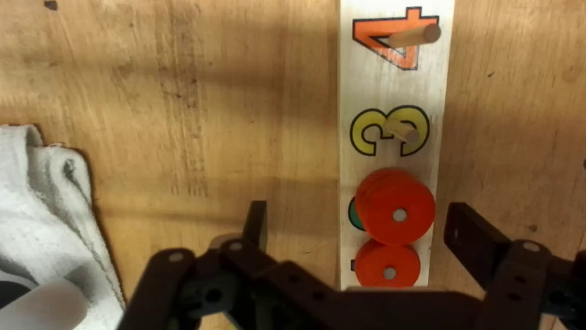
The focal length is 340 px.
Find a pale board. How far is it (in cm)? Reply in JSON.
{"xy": [381, 86], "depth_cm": 17.6}
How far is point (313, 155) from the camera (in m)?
0.190
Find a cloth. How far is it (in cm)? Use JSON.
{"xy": [53, 249], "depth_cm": 19.4}
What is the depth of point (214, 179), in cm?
19.3
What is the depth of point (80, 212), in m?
0.189
